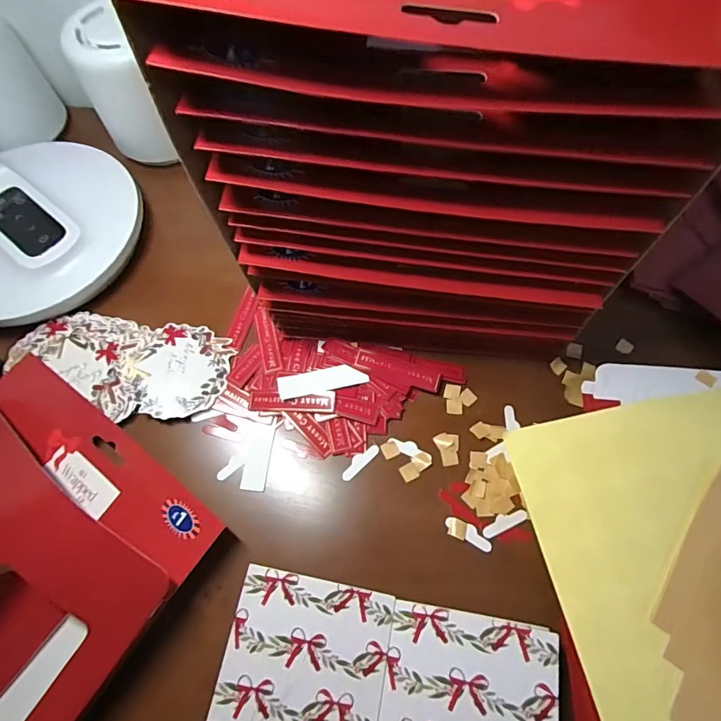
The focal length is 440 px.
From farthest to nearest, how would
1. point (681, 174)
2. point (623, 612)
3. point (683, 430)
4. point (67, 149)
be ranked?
point (67, 149)
point (683, 430)
point (623, 612)
point (681, 174)

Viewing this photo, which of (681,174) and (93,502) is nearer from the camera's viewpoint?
(681,174)

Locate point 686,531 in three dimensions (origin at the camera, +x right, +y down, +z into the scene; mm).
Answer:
(169, 89, 231)

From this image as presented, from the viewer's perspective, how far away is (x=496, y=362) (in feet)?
1.021

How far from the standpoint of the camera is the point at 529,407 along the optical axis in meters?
0.297

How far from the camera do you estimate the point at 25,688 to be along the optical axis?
0.235 m

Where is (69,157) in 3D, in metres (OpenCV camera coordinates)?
(-0.238, -0.166, 0.363)

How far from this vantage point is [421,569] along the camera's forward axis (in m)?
0.260

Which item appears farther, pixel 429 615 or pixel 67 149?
pixel 67 149

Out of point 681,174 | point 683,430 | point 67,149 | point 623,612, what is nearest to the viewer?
point 681,174

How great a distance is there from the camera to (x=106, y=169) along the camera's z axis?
0.347 m

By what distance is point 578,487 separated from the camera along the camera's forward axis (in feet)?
0.797

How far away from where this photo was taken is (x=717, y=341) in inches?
11.99

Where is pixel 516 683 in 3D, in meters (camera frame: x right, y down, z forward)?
(0.078, 0.161, 0.220)

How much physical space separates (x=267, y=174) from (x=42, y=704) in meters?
0.270

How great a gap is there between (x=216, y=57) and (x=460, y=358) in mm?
225

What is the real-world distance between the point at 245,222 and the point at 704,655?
0.299 m

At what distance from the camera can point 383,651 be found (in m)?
0.237

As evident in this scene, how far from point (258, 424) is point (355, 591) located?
0.118 metres

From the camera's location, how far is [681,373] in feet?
0.911

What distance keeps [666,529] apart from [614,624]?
0.183 ft

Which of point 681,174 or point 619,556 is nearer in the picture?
point 681,174

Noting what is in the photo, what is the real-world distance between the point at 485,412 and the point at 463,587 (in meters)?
0.107
